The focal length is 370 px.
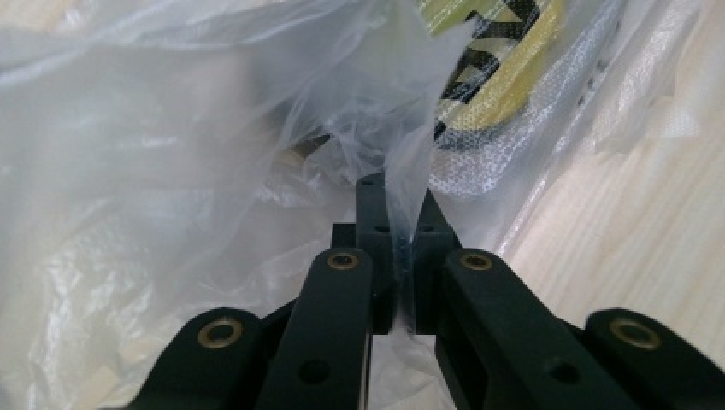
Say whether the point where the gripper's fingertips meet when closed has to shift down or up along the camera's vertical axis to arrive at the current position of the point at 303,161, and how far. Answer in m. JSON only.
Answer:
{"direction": "up", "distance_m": 0.020}

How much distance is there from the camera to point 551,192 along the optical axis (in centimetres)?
15.7

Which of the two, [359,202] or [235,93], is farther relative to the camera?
[235,93]

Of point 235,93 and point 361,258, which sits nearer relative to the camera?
point 361,258

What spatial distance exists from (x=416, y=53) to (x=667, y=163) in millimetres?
123

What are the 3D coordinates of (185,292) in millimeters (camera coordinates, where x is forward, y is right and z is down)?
(140, -67, 33)

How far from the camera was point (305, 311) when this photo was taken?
0.204 ft

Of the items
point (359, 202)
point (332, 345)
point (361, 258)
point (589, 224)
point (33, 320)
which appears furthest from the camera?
point (589, 224)

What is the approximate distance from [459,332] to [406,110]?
8.9cm

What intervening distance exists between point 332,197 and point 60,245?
10.3 cm

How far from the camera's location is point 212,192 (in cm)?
14.7

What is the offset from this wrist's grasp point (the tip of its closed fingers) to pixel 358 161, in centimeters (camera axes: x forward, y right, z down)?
(2.7, -1.2, -1.8)

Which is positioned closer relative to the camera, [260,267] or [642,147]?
[260,267]

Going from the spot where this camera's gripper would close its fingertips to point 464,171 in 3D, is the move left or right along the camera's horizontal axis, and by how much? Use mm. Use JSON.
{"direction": "right", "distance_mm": 30}

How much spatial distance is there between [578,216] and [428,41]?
9.6 centimetres

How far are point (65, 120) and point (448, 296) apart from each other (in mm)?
162

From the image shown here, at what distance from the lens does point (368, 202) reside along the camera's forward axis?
0.320 feet

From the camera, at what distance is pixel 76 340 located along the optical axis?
5.12 inches

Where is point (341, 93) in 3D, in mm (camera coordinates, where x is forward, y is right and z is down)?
(151, -9, -46)

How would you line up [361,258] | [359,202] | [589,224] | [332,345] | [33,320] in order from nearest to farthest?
[332,345]
[361,258]
[359,202]
[33,320]
[589,224]

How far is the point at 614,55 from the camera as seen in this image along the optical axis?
0.16 meters

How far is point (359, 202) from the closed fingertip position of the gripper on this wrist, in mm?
17

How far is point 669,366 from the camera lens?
53 mm

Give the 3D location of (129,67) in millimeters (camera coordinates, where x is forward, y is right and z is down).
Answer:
(154, -98, -58)

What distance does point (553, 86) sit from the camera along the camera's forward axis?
0.505ft

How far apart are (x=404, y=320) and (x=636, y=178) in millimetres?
139

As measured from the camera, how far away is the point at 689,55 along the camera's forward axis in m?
0.17
